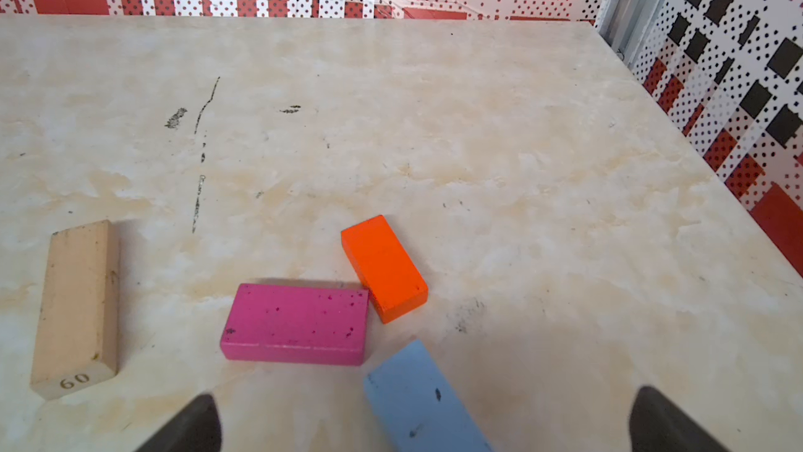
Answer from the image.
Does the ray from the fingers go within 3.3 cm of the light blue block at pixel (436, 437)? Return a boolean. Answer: false
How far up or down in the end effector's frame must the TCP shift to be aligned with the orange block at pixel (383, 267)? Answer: The gripper's vertical error to the orange block at pixel (383, 267), expressed in its own frame, is 4.0 cm down.
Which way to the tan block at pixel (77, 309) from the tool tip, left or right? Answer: Left, as far as I can tell.
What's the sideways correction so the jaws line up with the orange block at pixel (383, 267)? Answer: Should be 1.8 cm left.
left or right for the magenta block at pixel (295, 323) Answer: The answer is left.
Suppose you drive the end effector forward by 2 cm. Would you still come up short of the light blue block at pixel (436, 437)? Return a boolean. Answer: true
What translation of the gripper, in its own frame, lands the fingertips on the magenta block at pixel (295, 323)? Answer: Shift 5.4 cm left, 4.5 cm down and 7.6 cm forward.
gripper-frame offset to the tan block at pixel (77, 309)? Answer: The hand-frame displacement from the fingertips to the tan block at pixel (77, 309) is 14.7 cm left, 3.7 cm down and 7.4 cm forward.
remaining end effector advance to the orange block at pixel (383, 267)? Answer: 10.7 cm more.
